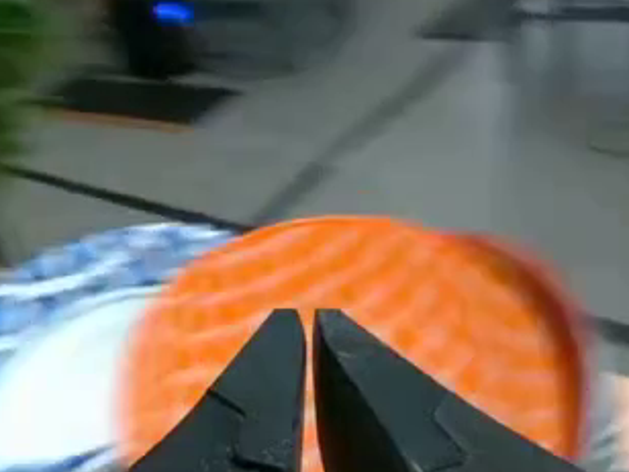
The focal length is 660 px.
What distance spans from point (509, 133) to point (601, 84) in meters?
0.62

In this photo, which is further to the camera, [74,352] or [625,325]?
[625,325]

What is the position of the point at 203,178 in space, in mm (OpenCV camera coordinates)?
(-519, -264, 3032)

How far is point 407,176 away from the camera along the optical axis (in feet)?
9.10

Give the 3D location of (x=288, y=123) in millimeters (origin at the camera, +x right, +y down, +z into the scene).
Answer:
(-137, -574, 3390)

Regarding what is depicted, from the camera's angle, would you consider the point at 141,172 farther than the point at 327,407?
Yes

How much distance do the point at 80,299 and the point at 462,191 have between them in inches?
92.01

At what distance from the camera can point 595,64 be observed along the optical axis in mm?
3278

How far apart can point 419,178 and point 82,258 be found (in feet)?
7.89

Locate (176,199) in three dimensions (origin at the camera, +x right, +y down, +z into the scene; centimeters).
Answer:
(-61.4, -16.3, 289.1)

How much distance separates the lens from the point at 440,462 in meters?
0.06

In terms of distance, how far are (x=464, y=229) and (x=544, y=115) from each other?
972 millimetres

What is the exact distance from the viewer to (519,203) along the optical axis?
247.1cm

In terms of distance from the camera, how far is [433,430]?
0.219ft

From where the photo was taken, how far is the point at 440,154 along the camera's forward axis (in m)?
2.88

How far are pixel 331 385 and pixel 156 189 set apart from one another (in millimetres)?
3044

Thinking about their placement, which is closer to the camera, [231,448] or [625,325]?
[231,448]

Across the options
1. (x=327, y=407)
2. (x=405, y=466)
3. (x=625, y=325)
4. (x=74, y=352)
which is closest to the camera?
(x=405, y=466)

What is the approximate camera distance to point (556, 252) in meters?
2.19

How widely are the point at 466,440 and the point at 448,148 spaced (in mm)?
2940

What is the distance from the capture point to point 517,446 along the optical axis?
65 mm

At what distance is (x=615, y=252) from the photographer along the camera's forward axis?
2142 mm

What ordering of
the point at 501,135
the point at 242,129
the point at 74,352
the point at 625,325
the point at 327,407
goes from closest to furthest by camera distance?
the point at 327,407, the point at 74,352, the point at 625,325, the point at 501,135, the point at 242,129
